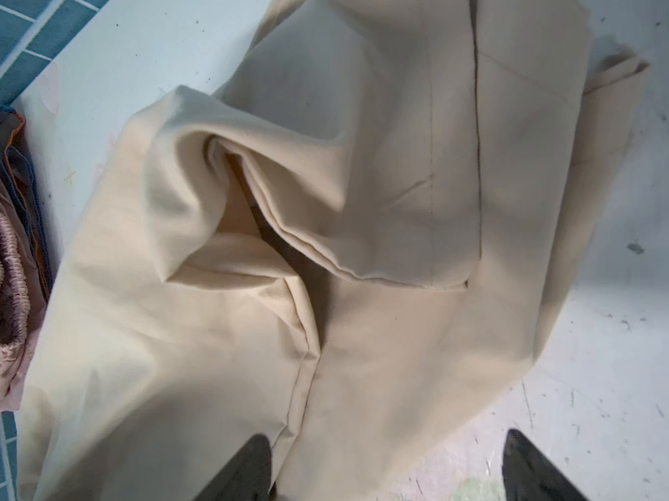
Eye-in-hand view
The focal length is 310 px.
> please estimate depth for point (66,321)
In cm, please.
21.4
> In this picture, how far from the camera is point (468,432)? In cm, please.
14.6
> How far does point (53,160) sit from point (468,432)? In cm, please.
49.3
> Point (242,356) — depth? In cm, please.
19.2
